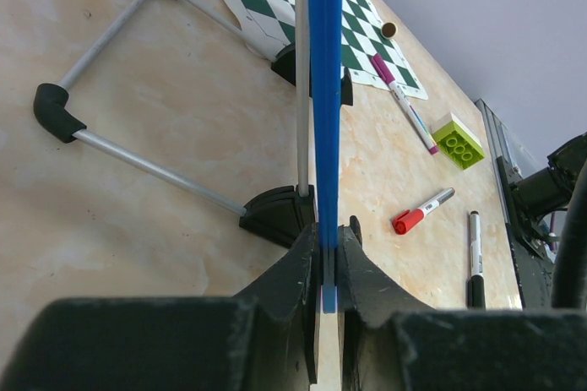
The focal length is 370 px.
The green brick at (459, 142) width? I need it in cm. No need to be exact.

4

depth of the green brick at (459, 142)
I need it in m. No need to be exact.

0.45

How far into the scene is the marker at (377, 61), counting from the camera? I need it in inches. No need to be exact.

18

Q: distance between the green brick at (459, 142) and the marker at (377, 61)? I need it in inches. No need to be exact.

6

